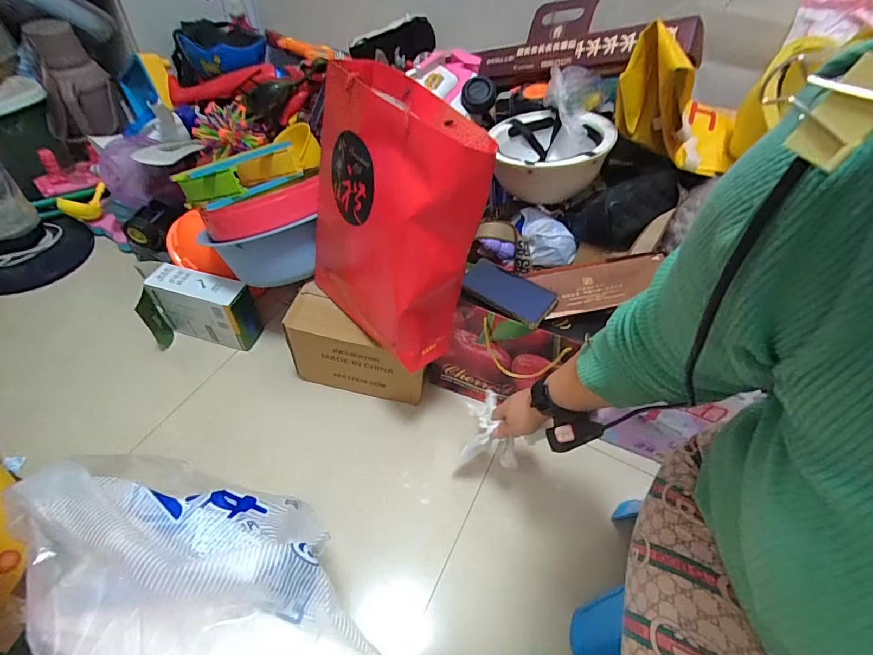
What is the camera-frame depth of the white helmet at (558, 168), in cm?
81.2
